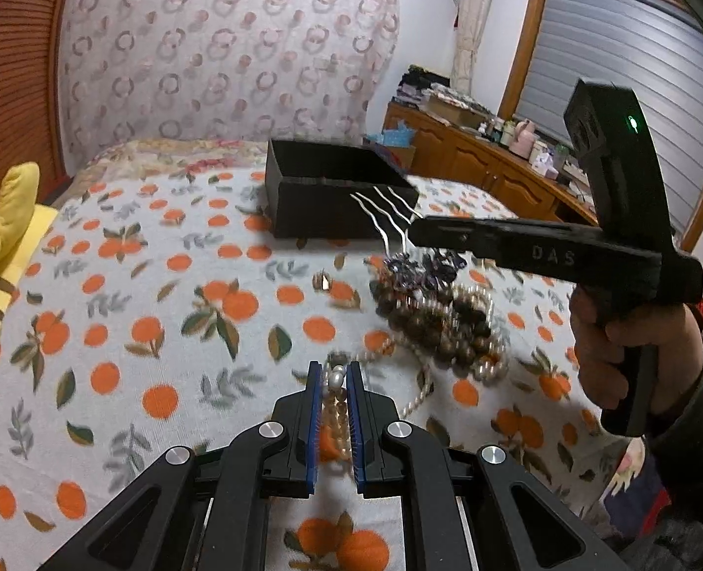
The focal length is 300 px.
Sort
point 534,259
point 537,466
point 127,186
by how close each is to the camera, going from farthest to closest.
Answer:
point 127,186 > point 537,466 > point 534,259

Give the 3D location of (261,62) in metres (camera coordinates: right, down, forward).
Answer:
(-0.563, -1.476, 1.544)

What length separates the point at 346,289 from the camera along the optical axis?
230 millimetres

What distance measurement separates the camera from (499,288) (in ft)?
0.95

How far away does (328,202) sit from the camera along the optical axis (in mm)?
247

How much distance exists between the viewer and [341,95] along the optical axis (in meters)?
1.91

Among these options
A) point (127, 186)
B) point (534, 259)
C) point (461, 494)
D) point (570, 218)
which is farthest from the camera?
point (570, 218)

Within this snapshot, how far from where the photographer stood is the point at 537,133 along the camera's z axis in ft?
5.09

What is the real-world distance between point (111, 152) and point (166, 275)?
122.8cm

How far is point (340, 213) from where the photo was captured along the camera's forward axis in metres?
0.26

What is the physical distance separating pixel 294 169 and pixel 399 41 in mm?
2282

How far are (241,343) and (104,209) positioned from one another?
0.24 metres

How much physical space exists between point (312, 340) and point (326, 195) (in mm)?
121

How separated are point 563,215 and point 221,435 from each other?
62.20 inches

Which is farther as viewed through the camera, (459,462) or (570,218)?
(570,218)

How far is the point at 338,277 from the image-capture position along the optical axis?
0.24 m

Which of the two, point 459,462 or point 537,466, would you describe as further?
point 537,466

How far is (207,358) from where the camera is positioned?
0.515 ft

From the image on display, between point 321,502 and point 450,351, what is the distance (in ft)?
0.42

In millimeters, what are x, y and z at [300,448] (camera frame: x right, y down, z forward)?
(-14, 45, 74)

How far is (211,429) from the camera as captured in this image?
0.13 metres

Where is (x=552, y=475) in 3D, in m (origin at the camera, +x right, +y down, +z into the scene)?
(0.138, 0.125, 0.141)

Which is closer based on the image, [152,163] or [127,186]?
[127,186]
